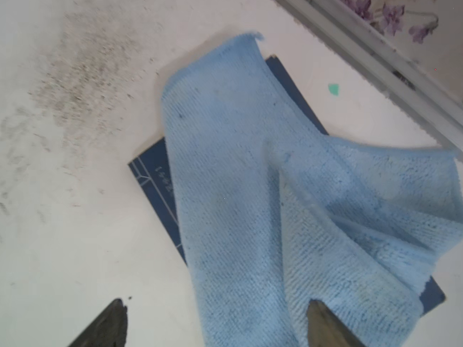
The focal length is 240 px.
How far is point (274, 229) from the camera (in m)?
0.163
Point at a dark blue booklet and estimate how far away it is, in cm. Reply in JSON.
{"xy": [150, 167], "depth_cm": 17.9}
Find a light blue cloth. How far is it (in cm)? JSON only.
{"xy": [316, 216], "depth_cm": 14.2}
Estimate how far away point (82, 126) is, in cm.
19.7
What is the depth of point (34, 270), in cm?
18.7
